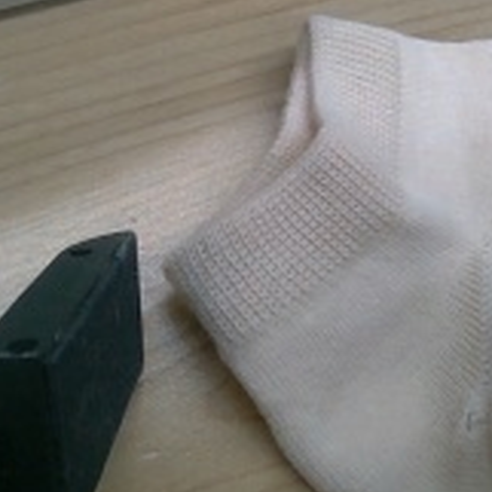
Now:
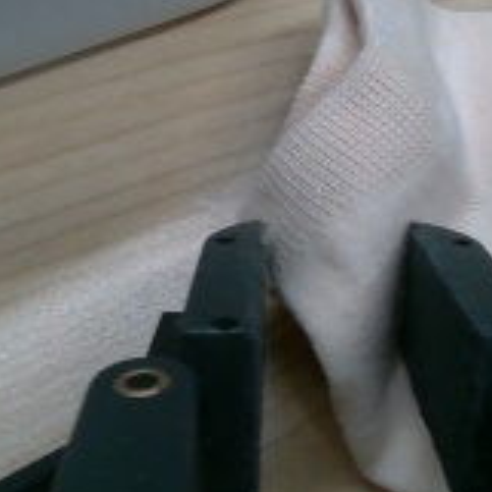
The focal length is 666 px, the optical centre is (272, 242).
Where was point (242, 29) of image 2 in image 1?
out of view
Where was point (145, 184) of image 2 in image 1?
out of view
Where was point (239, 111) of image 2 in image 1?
out of view
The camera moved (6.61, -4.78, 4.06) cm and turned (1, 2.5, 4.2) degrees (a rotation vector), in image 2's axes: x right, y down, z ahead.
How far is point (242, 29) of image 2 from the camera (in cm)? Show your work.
In image 1: out of view, so can't triangulate
Estimated depth ~ 14.7 cm
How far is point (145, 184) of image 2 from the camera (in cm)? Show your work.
In image 1: out of view, so can't triangulate
Estimated depth ~ 12.3 cm
